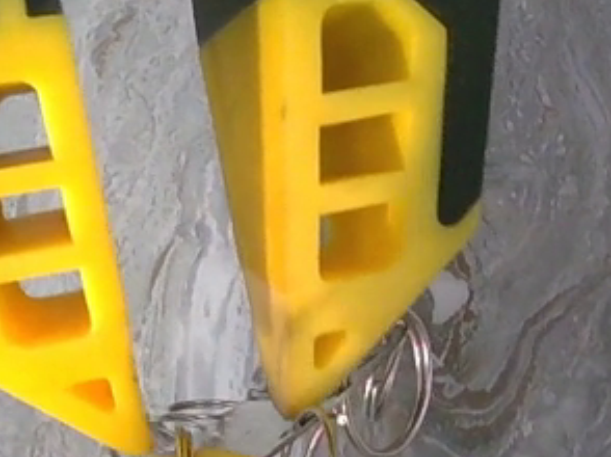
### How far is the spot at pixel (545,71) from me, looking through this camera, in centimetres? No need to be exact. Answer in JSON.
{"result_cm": 38}

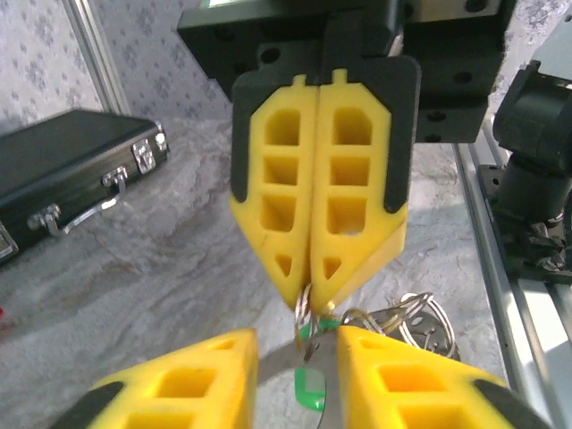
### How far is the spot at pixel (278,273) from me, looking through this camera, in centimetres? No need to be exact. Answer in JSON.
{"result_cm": 10}

